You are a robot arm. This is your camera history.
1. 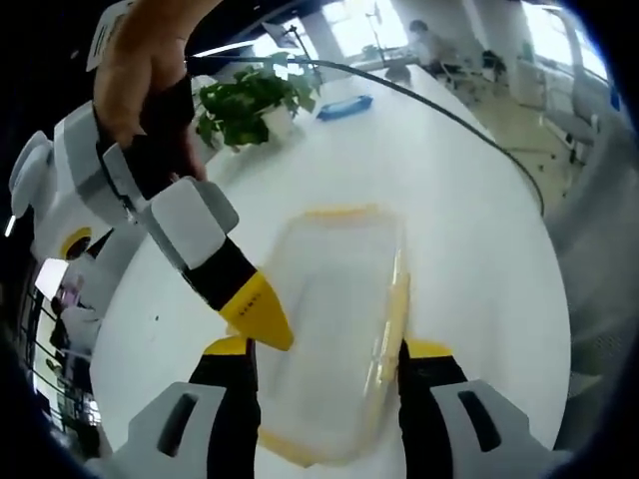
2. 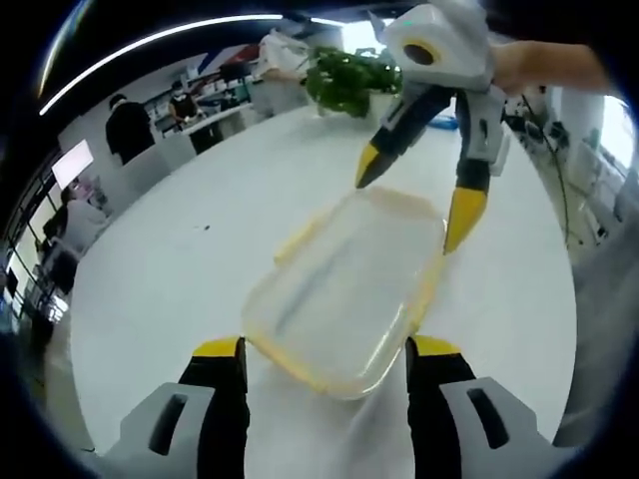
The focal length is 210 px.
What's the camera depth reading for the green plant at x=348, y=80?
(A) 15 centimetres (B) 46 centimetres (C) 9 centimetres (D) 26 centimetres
(B)

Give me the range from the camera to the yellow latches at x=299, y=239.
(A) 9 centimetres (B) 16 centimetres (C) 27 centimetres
(C)

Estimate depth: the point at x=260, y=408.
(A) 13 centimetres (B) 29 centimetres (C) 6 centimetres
(A)

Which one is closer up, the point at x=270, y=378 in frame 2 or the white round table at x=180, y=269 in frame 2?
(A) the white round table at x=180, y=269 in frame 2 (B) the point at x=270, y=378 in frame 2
(B)

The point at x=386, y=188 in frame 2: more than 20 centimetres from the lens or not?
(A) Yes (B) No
(A)

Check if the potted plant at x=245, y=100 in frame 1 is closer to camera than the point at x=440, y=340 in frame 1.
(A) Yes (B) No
(B)

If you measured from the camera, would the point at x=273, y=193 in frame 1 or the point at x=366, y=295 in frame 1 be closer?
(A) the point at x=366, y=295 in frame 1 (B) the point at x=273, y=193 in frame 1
(A)

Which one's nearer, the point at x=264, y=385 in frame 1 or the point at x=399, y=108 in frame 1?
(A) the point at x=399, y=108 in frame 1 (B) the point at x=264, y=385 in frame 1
(B)

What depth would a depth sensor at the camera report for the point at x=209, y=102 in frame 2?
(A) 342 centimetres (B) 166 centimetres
(A)

